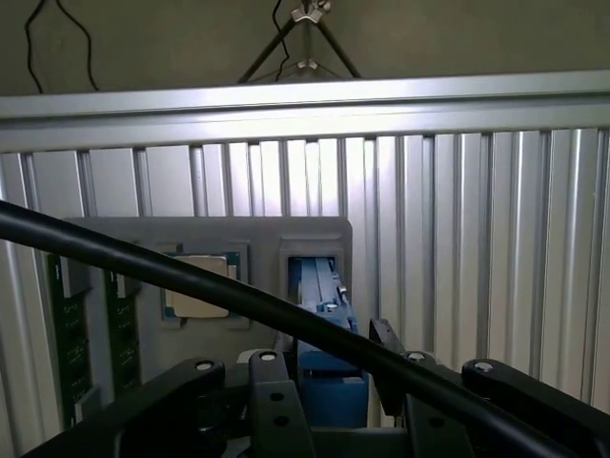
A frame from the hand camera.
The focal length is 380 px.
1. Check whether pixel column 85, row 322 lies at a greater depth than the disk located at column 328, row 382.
Yes
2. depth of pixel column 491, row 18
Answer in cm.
Measured from the camera, pixel column 491, row 18 is 108.6cm away.
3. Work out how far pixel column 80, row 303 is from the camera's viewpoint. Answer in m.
From where the picture was taken, pixel column 80, row 303 is about 0.256m away.
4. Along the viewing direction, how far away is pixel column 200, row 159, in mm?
The camera sees pixel column 200, row 159 at a depth of 260mm.
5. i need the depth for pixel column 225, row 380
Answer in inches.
The distance from the camera to pixel column 225, row 380 is 4.4in.
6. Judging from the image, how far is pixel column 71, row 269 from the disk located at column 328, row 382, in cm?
Measured point to point, pixel column 71, row 269 and the disk located at column 328, row 382 are 20.2cm apart.
